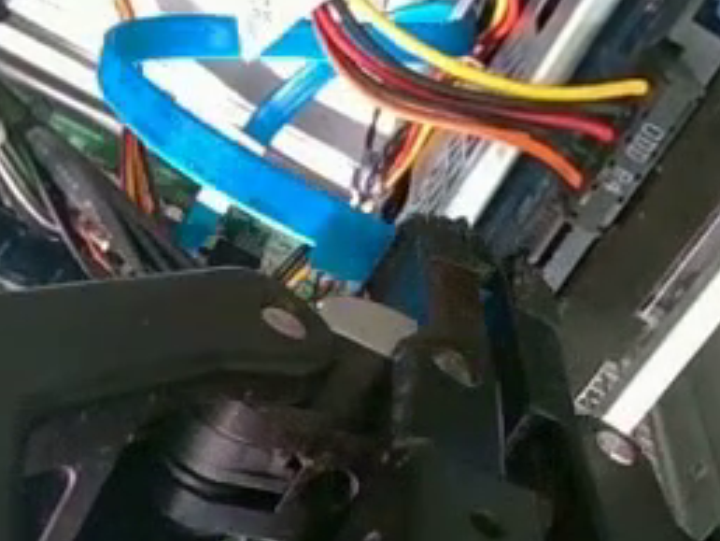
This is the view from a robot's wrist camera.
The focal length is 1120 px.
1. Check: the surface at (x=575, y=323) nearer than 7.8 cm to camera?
no
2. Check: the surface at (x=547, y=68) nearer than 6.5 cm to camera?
no
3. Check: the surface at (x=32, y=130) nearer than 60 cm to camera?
yes
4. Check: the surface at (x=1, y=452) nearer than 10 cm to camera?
yes
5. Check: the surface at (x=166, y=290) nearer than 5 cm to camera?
no
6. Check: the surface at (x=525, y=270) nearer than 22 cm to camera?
yes
